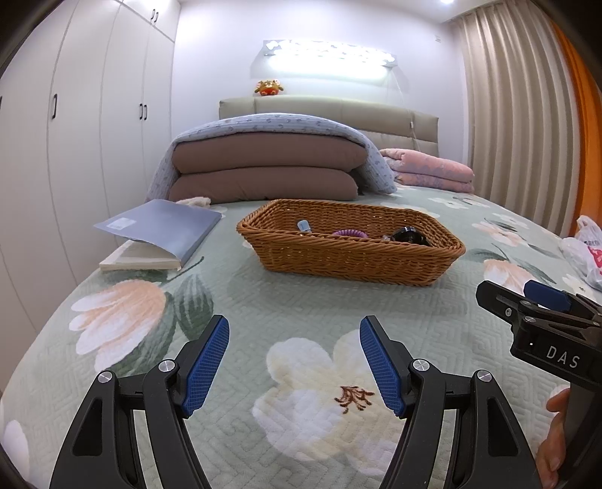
Estimate the camera's range to pixel x=224, y=217. Roughly is fine. Answer: 551 mm.
Work out how far pixel x=224, y=217 is from pixel x=169, y=246. Roughly is fine. Answer: 252 mm.
Pixel x=227, y=191 is how far from the camera? Roughly is fine. Answer: 668 mm.
Measure how much further back pixel x=169, y=246 is relative to pixel x=288, y=308. Roughly is fine. Answer: 73 mm.
Range to pixel x=467, y=210? Roughly is fine. Answer: 723 mm.
Which is further off, pixel x=306, y=75 or pixel x=325, y=357? Answer: Pixel x=306, y=75.
Pixel x=467, y=210 from pixel x=325, y=357, distance? Roughly is fine. Answer: 889 mm.
